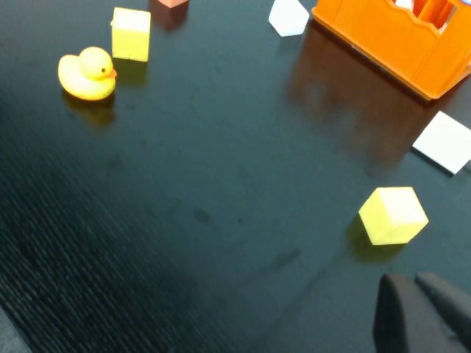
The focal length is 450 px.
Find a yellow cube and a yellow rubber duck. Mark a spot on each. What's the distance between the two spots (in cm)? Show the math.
Yellow cube: at (391, 213), depth ~ 36.2 cm
Yellow rubber duck: at (87, 72), depth ~ 39.3 cm
Gap in the image plane ~ 28.3 cm
Depth gap = 39.3 - 36.2 = 3.1 cm
Distance = sqrt(gap in the image plane**2 + depth gap**2) = sqrt(28.3**2 + 3.1**2) = 28.5 cm
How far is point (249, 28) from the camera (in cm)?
53.6
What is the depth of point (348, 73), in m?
0.527
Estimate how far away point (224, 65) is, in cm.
48.5
